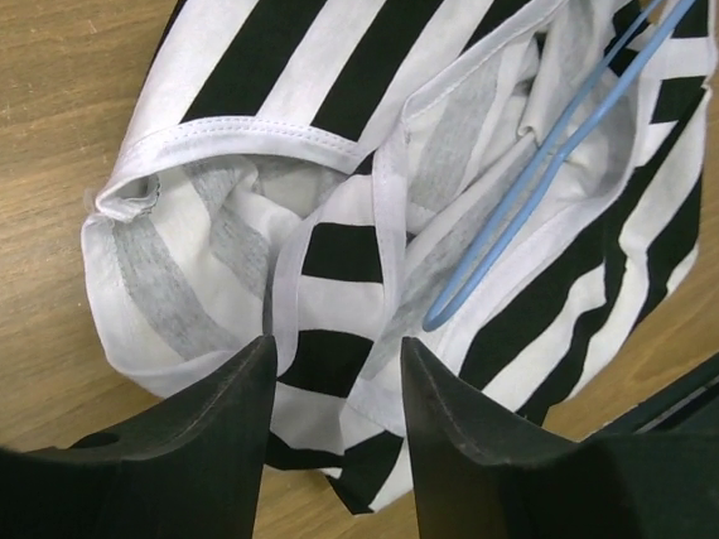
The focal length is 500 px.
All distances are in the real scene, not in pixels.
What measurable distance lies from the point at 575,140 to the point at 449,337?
0.099 meters

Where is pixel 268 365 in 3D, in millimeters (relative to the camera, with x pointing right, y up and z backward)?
(-26, -27, -138)

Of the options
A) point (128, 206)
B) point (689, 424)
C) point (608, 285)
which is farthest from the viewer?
point (689, 424)

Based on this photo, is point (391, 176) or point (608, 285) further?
point (608, 285)

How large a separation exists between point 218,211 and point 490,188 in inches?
4.20

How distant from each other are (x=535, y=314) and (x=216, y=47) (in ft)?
0.525

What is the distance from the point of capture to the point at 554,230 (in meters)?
0.212

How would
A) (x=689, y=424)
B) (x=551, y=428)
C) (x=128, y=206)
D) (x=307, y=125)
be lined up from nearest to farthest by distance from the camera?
(x=128, y=206) < (x=307, y=125) < (x=551, y=428) < (x=689, y=424)

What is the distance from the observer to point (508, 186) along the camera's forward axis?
20.6cm

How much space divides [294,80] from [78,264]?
10.5 cm

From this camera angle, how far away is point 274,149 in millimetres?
173

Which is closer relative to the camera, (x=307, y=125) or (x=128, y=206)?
(x=128, y=206)

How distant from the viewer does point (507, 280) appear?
0.667 ft

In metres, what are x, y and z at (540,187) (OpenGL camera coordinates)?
(0.075, 0.034, -0.205)

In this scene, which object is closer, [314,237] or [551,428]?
[314,237]

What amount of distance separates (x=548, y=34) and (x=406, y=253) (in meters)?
0.125

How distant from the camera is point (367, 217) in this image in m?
0.170

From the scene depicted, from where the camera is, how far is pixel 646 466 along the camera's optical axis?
0.032m

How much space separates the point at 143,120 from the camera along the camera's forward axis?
155 millimetres

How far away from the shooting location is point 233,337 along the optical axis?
7.12 inches

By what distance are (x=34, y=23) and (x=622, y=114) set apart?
24.4cm

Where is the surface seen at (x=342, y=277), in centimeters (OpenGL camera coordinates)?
(-0.6, -0.3, -16.9)

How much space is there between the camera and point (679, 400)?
31.7 cm
